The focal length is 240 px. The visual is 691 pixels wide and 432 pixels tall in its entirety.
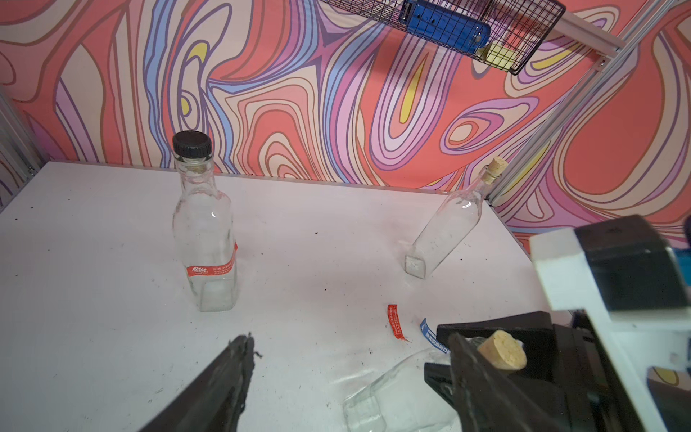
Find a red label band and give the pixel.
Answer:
[211, 268]

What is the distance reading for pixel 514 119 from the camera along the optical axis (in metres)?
0.69

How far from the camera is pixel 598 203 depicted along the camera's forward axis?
2.002ft

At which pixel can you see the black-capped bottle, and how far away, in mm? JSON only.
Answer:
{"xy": [205, 239], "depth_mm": 260}

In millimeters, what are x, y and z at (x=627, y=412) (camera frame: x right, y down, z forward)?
(139, 93, 119)

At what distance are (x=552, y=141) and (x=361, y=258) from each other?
2.213ft

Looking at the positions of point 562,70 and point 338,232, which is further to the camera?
point 562,70

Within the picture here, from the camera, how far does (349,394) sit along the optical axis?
0.35m

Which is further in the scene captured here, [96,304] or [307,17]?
[307,17]

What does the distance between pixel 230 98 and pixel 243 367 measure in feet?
1.73

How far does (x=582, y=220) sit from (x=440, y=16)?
65.1 centimetres

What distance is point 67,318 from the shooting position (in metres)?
0.32

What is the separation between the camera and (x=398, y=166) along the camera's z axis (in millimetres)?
715

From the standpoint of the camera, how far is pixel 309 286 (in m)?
0.45

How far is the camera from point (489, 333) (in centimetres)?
18.2

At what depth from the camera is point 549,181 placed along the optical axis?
72.2 cm

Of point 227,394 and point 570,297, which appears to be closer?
point 227,394

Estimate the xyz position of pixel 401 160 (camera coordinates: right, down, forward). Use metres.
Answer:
(0.160, -0.140, 0.704)

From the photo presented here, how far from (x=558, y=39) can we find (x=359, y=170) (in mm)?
535
